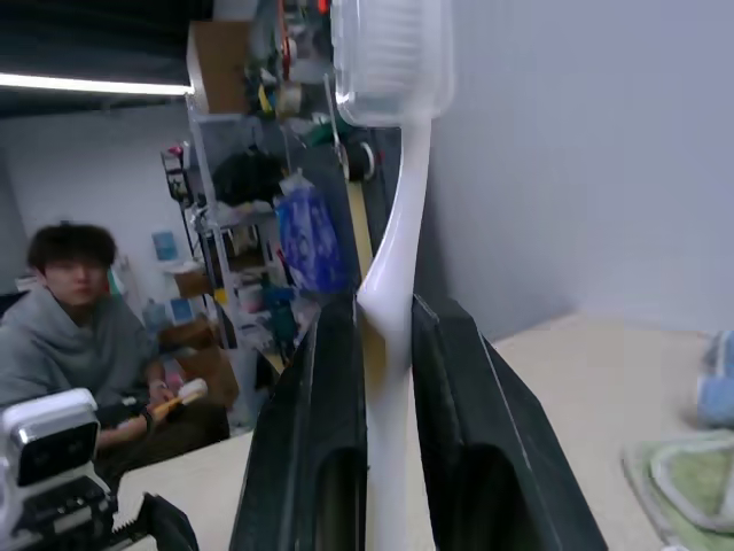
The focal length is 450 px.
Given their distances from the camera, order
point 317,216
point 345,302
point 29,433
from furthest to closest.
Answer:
point 317,216, point 29,433, point 345,302

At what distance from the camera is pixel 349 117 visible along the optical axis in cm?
10.2

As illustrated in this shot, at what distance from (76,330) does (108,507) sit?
1004 mm

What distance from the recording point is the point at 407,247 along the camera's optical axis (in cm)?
9.3

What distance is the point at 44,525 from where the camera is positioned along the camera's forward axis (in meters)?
0.263

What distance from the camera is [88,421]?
0.276 meters

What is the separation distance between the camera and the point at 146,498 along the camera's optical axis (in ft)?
0.986

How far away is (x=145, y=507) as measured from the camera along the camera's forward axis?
0.296 m

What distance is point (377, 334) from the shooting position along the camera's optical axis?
90 mm

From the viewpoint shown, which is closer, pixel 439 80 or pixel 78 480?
pixel 439 80

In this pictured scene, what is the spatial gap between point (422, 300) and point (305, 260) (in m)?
1.184

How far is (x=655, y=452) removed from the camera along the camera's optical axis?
0.378 m

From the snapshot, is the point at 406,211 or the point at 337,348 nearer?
the point at 337,348

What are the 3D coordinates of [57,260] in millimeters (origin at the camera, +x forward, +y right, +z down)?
(1070, -724, -37)

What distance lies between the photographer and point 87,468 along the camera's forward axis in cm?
28.6

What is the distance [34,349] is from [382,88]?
1259 mm

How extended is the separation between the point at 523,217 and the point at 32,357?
3.726 ft

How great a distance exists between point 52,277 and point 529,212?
3.563 ft

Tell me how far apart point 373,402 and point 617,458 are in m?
0.410

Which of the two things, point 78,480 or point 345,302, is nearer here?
point 345,302

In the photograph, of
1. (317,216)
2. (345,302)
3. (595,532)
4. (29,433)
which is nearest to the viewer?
(595,532)

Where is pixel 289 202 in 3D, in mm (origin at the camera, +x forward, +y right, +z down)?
(1263, -199, -203)

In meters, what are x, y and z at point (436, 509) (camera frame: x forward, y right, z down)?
(0.067, 0.011, 0.035)
